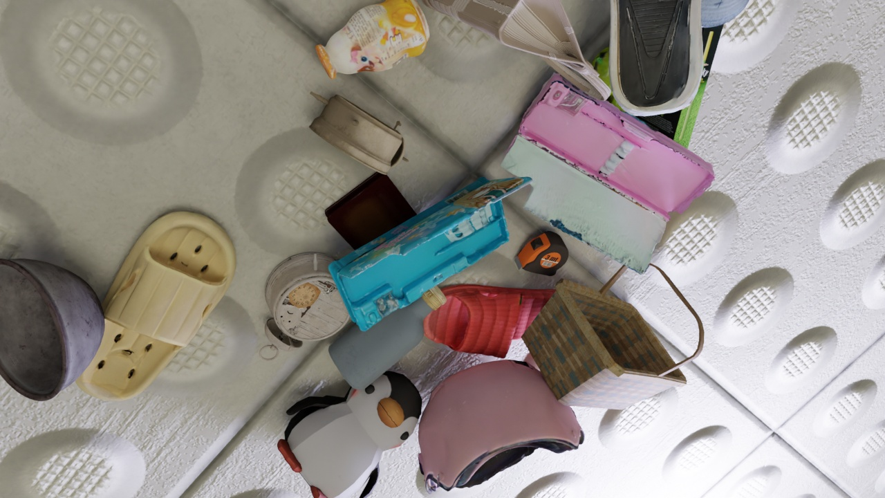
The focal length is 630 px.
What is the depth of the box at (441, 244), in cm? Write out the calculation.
Edge pixels: (337, 290), (530, 181)
Actual span across the view ≈ 25.5 cm
Span in pixels = sqrt((530 - 337)^2 + (290 - 181)^2) = 222 px
Distance = focal length * actual span / span in pixels = 630 * 25.5 / 222 = 72.4 cm
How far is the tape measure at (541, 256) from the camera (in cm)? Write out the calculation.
Edge pixels: (556, 232), (521, 269)
Actual span across the view ≈ 6.8 cm
Span in pixels = sqrt((556 - 521)^2 + (269 - 232)^2) = 51 px
Distance = focal length * actual span / span in pixels = 630 * 6.8 / 51 = 84.0 cm
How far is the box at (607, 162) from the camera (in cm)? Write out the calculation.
Edge pixels: (523, 113), (684, 209)
Actual span across the view ≈ 22.5 cm
Span in pixels = sqrt((684 - 523)^2 + (209 - 113)^2) = 187 px
Distance = focal length * actual span / span in pixels = 630 * 22.5 / 187 = 75.8 cm
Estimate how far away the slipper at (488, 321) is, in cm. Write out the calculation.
Edge pixels: (425, 335), (553, 290)
Actual span across the view ≈ 19.1 cm
Span in pixels = sqrt((553 - 425)^2 + (335 - 290)^2) = 136 px
Distance = focal length * actual span / span in pixels = 630 * 19.1 / 136 = 88.5 cm
